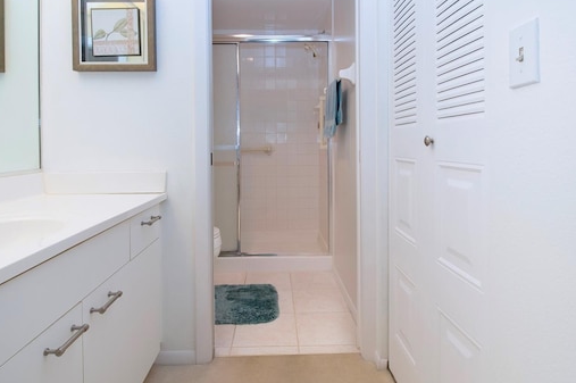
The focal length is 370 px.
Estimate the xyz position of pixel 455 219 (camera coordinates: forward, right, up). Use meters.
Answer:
(1.05, 0.46, -0.08)

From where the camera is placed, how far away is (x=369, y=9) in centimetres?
162

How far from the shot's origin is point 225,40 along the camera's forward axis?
3.30 m

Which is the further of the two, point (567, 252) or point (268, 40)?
point (268, 40)

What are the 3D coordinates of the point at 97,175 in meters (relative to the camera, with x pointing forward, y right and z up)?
(1.61, -0.84, 0.07)

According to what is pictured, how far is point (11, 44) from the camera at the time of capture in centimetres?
145

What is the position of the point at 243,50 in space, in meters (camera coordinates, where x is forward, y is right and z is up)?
(3.65, -0.44, 1.40)

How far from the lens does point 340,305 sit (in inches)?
94.1

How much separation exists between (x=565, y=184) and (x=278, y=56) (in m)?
3.44

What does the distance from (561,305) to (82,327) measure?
1031 millimetres

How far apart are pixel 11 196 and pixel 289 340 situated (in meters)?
1.41

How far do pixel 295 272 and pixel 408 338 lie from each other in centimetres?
168

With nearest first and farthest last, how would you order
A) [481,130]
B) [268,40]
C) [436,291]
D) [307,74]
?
[481,130], [436,291], [268,40], [307,74]

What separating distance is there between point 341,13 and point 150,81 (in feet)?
4.73

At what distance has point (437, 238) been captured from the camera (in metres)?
1.15

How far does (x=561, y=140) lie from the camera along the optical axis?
65 centimetres

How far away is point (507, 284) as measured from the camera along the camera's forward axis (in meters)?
0.83

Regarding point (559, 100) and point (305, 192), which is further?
point (305, 192)

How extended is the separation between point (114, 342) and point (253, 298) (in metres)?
1.41

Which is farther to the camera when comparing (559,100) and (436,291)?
(436,291)

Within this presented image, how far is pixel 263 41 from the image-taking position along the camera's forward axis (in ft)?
10.6

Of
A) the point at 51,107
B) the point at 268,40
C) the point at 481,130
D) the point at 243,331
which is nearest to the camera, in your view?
the point at 481,130

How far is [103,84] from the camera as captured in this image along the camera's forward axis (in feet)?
5.31
